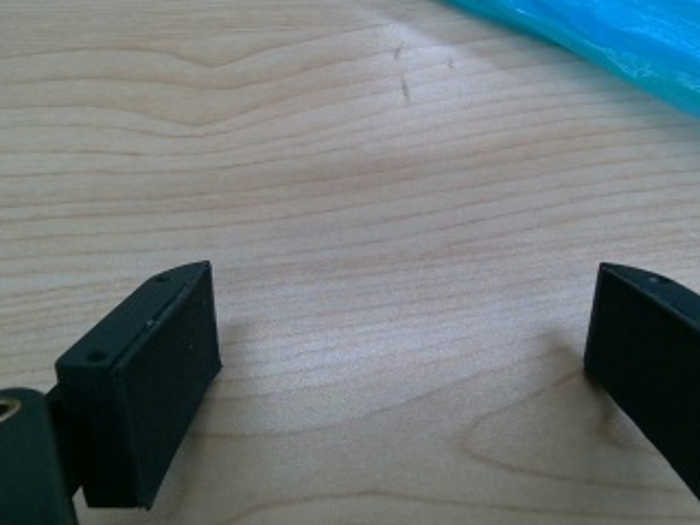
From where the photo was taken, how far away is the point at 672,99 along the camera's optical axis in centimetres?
14.0

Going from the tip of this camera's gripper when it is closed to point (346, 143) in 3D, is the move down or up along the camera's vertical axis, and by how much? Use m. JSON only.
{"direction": "up", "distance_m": 0.043}

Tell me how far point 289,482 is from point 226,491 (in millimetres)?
13

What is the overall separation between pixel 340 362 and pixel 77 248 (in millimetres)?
76

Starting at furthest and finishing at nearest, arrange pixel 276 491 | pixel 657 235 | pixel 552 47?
pixel 552 47
pixel 657 235
pixel 276 491

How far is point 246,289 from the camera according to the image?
118 mm

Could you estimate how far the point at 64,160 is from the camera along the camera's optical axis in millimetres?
139

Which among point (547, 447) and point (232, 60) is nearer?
point (547, 447)

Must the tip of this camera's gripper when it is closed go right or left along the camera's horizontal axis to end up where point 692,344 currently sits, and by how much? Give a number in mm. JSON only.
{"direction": "right", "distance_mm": 37}

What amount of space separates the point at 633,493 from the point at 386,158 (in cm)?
10.0

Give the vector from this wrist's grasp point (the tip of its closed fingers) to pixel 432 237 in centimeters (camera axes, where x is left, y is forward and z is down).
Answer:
(-1.0, 1.1, -1.4)

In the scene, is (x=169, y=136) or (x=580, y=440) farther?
(x=169, y=136)

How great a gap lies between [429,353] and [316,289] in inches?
1.25

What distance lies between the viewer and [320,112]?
14.5 cm

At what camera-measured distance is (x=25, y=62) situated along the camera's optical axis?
0.159 metres

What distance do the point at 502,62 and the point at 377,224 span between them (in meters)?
0.074

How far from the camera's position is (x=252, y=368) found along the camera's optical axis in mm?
109

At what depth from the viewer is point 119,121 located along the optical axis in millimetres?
146

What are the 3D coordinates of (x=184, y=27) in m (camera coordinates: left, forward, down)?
(0.058, 0.166, -0.082)

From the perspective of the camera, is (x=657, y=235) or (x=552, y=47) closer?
(x=657, y=235)

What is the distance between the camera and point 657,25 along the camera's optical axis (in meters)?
0.143

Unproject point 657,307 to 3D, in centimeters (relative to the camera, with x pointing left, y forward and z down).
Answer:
(-4.8, 7.3, 0.7)

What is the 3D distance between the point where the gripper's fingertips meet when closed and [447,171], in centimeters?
4.2

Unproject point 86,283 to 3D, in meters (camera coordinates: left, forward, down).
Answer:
(0.066, 0.121, 0.005)

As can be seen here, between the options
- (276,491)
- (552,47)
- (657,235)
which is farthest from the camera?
(552,47)

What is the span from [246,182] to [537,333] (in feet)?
0.283

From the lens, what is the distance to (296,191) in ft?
0.433
